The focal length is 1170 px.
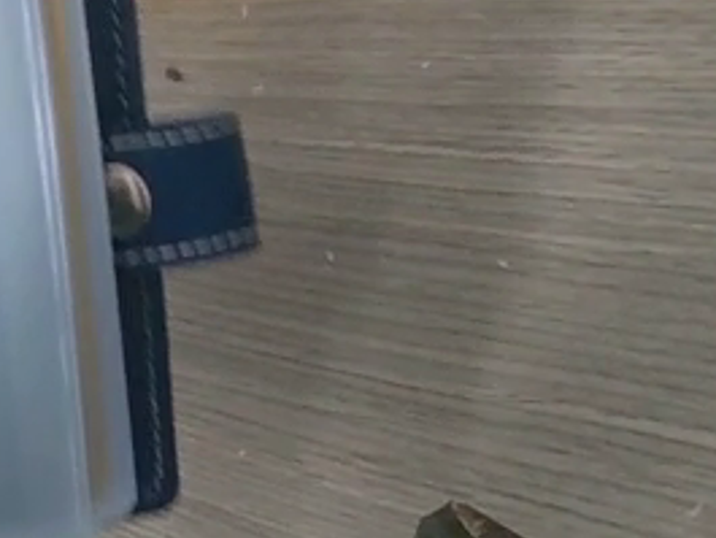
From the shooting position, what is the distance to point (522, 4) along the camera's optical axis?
0.929 ft

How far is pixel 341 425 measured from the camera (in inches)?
10.93

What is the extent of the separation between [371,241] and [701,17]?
8.2cm

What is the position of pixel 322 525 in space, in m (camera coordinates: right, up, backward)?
(-0.009, -0.060, -0.273)

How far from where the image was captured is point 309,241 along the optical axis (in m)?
0.296

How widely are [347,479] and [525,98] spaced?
9.4 cm

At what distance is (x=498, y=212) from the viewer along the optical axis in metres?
0.273

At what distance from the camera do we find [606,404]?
250 mm

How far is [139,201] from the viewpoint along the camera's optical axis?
176 mm

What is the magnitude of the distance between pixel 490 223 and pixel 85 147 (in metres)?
0.128

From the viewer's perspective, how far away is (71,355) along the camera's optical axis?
16.7 cm

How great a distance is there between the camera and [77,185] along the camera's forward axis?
16.3cm

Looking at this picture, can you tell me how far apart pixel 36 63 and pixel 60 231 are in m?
0.023

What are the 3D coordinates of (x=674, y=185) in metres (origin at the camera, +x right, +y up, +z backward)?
(0.061, 0.016, -0.255)

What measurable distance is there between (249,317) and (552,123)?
85 millimetres

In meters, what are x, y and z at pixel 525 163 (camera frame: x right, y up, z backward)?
(0.035, 0.022, -0.272)

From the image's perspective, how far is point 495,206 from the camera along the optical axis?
273 millimetres
